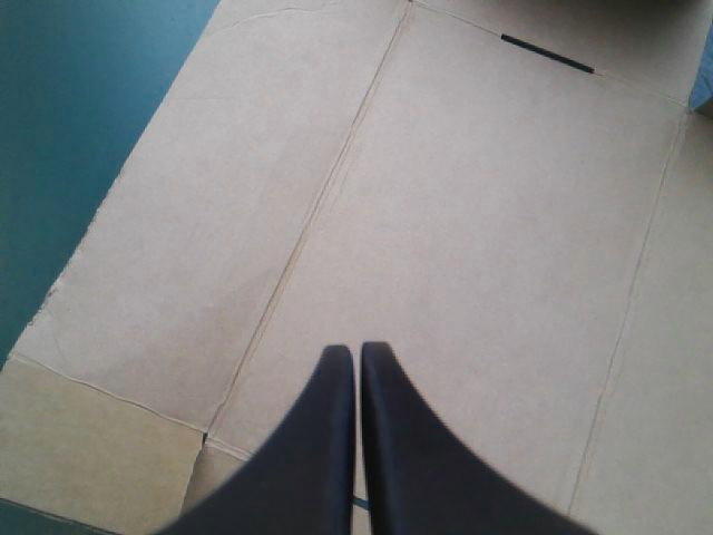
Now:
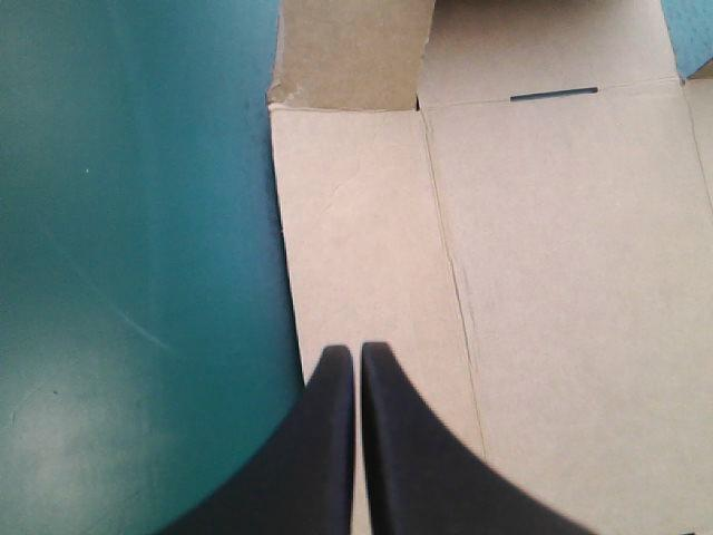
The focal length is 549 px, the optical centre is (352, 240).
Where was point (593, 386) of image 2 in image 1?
out of view
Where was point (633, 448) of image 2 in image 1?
out of view
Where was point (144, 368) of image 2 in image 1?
out of view
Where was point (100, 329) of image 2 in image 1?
out of view
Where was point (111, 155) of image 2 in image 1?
out of view
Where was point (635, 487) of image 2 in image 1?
out of view
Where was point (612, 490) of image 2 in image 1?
out of view
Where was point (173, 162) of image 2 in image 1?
out of view
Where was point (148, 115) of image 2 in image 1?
out of view
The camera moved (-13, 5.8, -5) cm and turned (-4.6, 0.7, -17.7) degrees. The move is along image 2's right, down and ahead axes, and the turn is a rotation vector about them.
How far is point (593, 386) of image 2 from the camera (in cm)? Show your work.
Match in image 1: out of view, so can't triangulate
Depth by eye: about 33.0 cm
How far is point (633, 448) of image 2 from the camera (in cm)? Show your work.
Match in image 1: out of view, so can't triangulate
Depth by eye: about 32.7 cm
